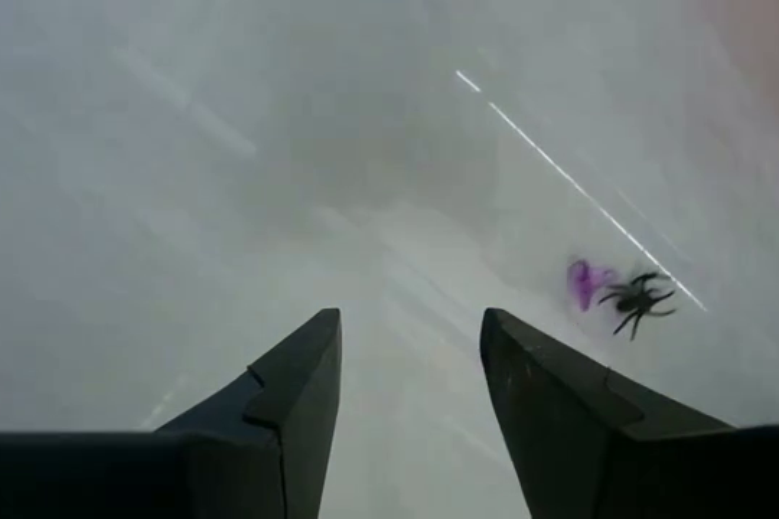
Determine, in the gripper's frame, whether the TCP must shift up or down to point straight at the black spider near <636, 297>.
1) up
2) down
2
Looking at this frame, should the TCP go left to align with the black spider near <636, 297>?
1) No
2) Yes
1
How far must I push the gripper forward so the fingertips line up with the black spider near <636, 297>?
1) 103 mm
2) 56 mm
1
